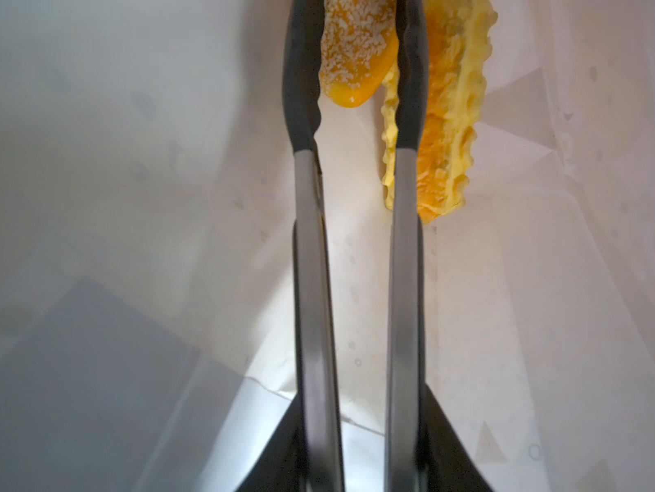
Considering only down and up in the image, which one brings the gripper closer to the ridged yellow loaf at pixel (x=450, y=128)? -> up
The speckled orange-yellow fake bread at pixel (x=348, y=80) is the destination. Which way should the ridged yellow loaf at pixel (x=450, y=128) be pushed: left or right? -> left
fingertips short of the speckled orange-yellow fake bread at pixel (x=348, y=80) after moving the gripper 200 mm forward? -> nope
